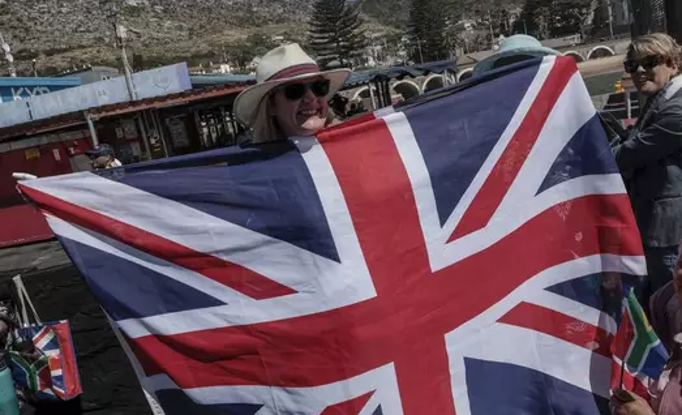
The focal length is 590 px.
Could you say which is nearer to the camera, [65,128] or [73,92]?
[65,128]

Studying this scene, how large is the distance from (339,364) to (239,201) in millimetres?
625

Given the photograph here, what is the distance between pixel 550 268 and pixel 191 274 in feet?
4.08

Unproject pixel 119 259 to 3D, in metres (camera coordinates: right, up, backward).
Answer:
(-0.73, -0.17, -1.96)

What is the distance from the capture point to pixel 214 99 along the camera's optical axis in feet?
57.3

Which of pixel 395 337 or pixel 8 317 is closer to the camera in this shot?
pixel 395 337

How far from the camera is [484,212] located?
6.66 ft

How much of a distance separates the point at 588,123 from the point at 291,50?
1106mm

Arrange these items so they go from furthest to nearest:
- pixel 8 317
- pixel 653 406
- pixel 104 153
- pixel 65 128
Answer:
pixel 65 128 → pixel 104 153 → pixel 8 317 → pixel 653 406

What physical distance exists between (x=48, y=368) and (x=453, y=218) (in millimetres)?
2316

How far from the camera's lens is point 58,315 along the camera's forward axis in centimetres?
565

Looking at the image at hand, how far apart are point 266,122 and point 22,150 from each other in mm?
15255

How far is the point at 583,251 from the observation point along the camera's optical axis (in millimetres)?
2069

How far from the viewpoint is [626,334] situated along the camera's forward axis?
1.83 m

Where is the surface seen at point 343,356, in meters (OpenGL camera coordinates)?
(0.01, -0.48, -1.88)

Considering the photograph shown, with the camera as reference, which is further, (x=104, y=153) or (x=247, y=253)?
(x=104, y=153)

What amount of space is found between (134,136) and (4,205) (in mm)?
3532

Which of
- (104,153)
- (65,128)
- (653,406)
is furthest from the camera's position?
(65,128)

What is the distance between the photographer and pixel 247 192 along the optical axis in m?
1.96

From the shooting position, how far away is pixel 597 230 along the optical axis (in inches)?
81.5

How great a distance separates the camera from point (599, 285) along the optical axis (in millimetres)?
2071

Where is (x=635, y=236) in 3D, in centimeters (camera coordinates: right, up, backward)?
(104, -10, -204)

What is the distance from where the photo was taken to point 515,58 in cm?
311
